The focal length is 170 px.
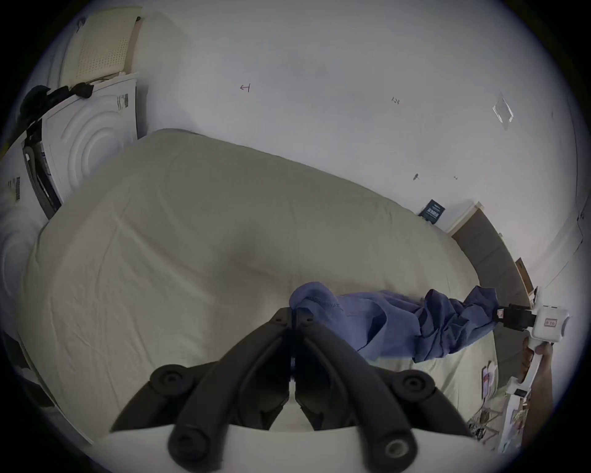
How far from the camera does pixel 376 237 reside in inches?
22.29

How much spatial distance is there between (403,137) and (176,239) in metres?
0.976

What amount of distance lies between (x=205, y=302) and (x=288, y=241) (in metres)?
0.234

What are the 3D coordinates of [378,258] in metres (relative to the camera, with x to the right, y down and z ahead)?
(0.255, 0.065, 0.497)

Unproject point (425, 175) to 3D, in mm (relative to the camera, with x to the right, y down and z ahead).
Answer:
(735, -349, 770)

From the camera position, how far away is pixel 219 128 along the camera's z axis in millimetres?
711

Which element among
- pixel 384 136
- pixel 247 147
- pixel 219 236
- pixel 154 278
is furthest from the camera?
pixel 247 147

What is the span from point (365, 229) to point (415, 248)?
0.272 m

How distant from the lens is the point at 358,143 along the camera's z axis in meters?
0.717

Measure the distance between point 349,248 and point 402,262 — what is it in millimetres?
225

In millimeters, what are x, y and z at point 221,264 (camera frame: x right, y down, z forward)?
(-148, 55, 323)

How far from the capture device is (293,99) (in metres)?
0.604

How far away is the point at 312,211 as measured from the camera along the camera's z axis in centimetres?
53.8

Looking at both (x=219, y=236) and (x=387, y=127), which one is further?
(x=387, y=127)

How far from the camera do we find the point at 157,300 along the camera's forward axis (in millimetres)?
232

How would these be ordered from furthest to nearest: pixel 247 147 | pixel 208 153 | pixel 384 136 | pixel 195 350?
pixel 247 147 > pixel 384 136 > pixel 208 153 > pixel 195 350

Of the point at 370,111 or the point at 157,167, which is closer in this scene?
the point at 157,167

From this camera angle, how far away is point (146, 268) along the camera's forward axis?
0.255 metres

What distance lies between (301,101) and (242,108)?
0.273 meters

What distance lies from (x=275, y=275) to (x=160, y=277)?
0.763 feet

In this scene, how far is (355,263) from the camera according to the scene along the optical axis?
0.450 m

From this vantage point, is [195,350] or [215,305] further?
[215,305]

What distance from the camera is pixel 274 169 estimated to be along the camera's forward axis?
0.649 metres
